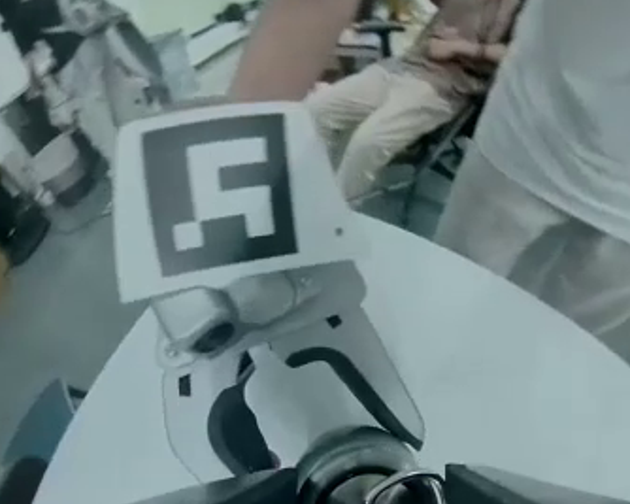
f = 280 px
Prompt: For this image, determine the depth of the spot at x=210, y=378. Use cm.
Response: about 12.8 cm

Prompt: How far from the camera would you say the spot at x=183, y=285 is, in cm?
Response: about 12.1 cm

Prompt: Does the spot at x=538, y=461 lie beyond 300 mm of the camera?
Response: no

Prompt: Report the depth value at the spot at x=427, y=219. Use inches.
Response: about 52.6 in

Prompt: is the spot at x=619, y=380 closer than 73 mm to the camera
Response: no

